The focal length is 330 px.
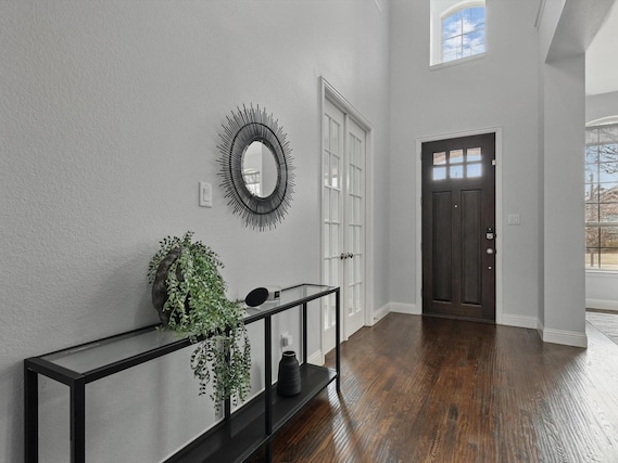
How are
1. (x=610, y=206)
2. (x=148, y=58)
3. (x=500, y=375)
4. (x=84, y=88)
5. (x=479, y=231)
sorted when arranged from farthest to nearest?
(x=610, y=206) > (x=479, y=231) > (x=500, y=375) > (x=148, y=58) > (x=84, y=88)

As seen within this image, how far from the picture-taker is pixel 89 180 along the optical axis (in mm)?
1144

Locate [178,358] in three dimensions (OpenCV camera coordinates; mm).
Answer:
(-575, 563, 1481)

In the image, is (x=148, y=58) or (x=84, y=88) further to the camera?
(x=148, y=58)

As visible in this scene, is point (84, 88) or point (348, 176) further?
point (348, 176)

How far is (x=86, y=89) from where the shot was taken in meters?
1.14

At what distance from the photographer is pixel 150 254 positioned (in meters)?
1.34

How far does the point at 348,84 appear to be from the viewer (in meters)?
3.15

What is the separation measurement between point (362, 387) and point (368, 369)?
32 cm

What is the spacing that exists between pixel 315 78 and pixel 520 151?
260 centimetres

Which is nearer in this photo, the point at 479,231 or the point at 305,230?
the point at 305,230

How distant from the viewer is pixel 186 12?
150 centimetres

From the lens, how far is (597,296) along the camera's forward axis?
464 cm

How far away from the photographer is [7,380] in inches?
37.4

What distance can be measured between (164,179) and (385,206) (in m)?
3.23

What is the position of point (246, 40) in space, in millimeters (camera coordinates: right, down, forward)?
(-347, -1063, 1845)

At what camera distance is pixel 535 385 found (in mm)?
2223

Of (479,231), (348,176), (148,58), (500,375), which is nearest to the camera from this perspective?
(148,58)

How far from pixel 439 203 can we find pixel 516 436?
9.47ft

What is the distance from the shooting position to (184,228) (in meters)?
1.48

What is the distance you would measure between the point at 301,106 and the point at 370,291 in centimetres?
220

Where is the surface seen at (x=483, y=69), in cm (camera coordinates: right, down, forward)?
(210, -194, 388)

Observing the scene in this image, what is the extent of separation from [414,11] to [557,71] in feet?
6.84
